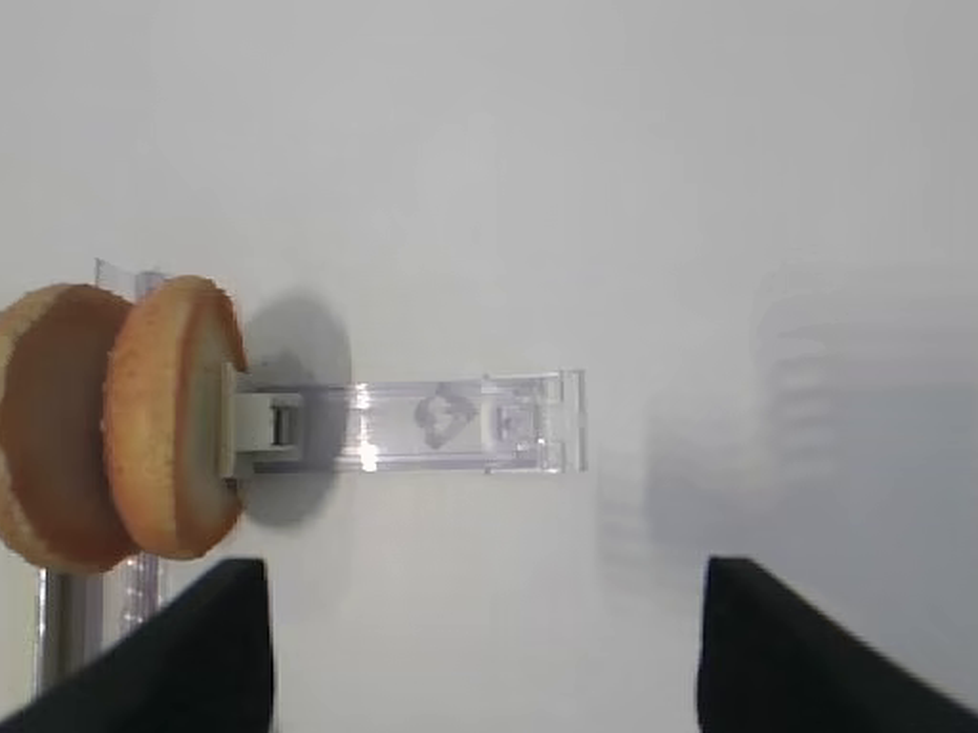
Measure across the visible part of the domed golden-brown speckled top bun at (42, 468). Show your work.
Actual span ≈ 8.3 cm
Endpoints: (39, 291), (45, 566)
Apparent span = √((45 − 39)² + (566 − 291)²) = 275 px
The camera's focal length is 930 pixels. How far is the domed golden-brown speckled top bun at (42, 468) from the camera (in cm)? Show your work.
Depth = focal length × actual span / apparent span = 930 × 8.3 / 275 = 28.1 cm
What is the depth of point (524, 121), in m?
0.356
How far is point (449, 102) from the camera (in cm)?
36.1
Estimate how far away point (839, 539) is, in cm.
33.3
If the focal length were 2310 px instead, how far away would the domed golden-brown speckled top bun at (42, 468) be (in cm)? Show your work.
Depth = focal length × actual span / apparent span = 2310 × 8.3 / 275 = 69.7 cm
